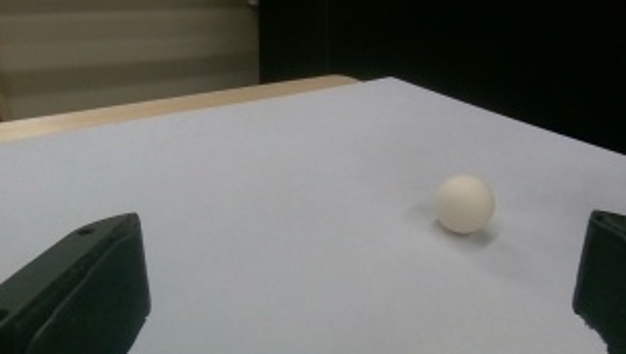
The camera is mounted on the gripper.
**Question:** Along the viewing direction, how far away is the spot at (x=247, y=346)?
**Answer:** approx. 206 millimetres

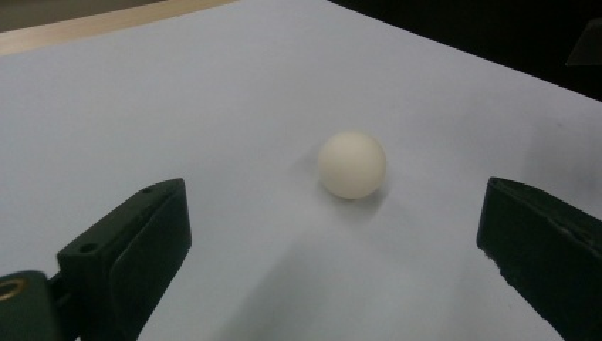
**Question:** Along the viewing direction, how far away is the spot at (x=315, y=137)?
**Answer:** approx. 230 millimetres

